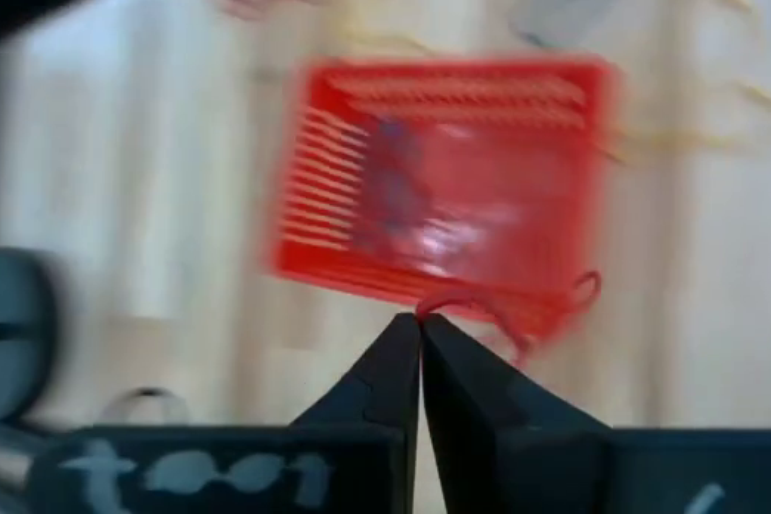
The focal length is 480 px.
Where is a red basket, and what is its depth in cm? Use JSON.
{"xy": [443, 167], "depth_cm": 27.7}
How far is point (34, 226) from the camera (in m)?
0.45
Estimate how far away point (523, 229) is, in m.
0.25
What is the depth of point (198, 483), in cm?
3.5
